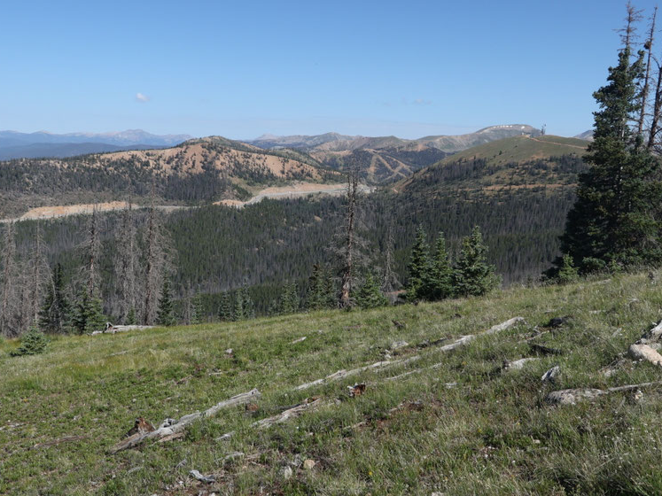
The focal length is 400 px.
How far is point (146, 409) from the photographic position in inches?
482

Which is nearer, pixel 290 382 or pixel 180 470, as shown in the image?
pixel 180 470

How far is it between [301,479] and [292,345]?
11.2m

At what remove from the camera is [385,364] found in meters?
11.1

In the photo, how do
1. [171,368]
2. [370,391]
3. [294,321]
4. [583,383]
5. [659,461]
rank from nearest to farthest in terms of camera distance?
1. [659,461]
2. [583,383]
3. [370,391]
4. [171,368]
5. [294,321]

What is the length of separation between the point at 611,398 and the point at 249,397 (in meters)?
8.43

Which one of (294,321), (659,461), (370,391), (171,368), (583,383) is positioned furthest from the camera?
(294,321)

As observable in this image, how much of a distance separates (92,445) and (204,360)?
628 centimetres

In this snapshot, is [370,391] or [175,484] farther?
[370,391]

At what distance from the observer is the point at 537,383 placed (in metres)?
6.45

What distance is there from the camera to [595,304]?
11.3 m

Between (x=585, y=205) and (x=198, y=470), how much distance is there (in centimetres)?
3330

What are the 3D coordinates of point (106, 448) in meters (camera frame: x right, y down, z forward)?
(-5.32, 4.81, 9.88)

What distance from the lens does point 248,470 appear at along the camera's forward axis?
6.36 meters

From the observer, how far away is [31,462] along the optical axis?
9.77 metres

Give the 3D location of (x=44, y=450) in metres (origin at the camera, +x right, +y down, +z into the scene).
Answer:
(-7.05, 5.03, 10.37)

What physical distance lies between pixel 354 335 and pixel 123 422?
8.76 meters

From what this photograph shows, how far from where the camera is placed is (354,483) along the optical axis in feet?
16.7

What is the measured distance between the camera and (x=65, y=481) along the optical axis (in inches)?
329

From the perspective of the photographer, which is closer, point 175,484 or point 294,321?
point 175,484

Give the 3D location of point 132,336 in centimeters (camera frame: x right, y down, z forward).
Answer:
(-1222, 550, 2556)

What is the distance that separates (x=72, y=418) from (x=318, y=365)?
7461mm

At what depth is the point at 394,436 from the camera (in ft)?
20.1
